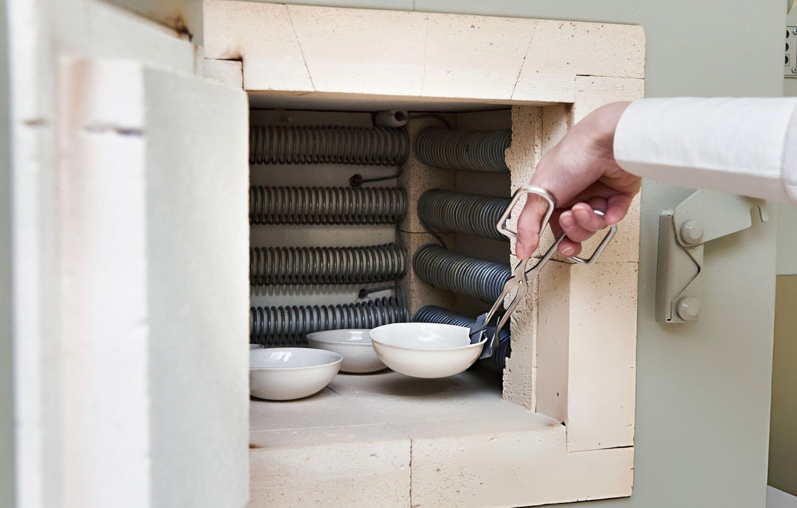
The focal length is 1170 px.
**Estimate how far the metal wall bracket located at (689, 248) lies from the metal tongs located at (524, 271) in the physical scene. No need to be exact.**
About 0.2 m

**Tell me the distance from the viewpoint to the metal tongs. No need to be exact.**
About 1.2 m

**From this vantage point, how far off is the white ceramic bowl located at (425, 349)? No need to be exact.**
About 1.2 m

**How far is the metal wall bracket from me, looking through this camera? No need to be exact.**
About 1.2 m

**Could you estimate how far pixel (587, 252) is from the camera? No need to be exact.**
About 1.2 m

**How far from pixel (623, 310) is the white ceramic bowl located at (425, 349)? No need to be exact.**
About 0.2 m

